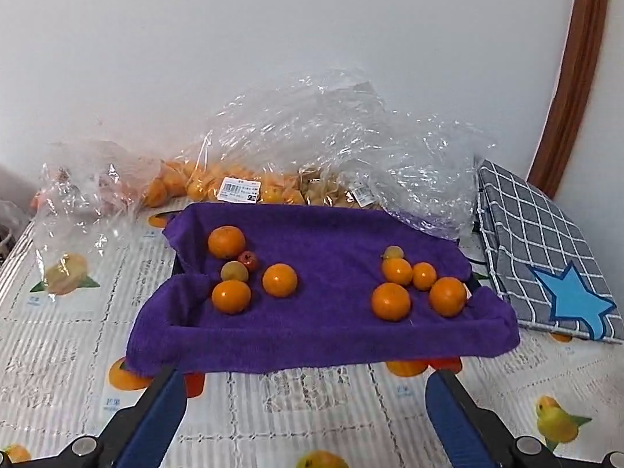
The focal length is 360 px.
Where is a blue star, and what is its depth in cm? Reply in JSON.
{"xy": [571, 297], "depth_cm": 40.4}
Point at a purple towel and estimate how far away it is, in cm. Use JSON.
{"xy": [336, 339], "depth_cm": 29.4}
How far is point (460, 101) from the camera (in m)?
0.563
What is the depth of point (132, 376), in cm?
26.5
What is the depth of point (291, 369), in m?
0.302
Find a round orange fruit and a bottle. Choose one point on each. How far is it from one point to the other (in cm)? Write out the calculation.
Round orange fruit: at (391, 303), depth ≈ 34.2 cm
Bottle: at (1, 237), depth ≈ 37.3 cm
Difference across the image ≈ 53.1 cm
Depth difference = 37.3 - 34.2 = 3.1 cm
Distance = sqrt(difference across the image^2 + depth difference^2) = sqrt(53.1^2 + 3.1^2) = 53.2 cm
